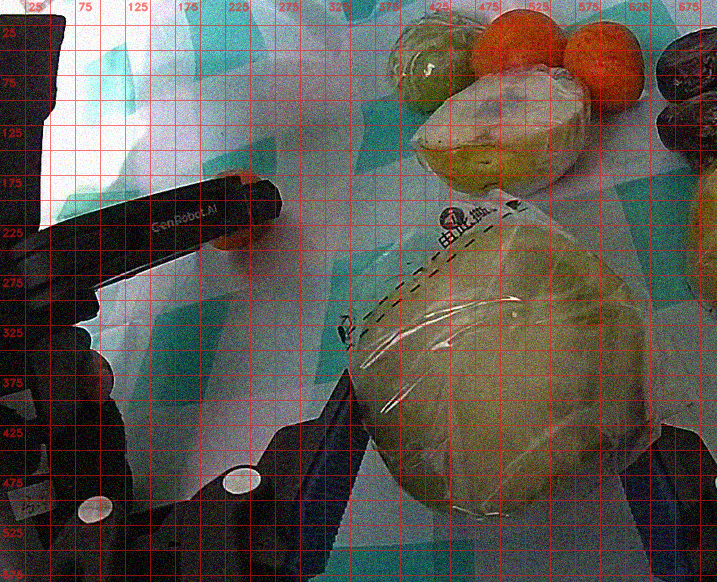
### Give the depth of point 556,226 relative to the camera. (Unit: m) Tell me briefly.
Maybe 0.103 meters.

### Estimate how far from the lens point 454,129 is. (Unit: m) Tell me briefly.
About 0.168 meters.

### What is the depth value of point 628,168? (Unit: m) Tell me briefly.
Around 0.164 meters.

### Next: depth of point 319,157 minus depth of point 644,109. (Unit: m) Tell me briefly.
0.099 meters farther.

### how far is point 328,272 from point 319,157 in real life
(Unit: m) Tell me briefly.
Somewhere around 0.092 meters.

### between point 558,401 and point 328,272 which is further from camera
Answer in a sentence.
That's point 328,272.

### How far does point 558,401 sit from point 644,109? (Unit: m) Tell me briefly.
roughly 0.155 meters

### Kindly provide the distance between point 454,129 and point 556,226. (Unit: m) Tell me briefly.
About 0.078 meters.

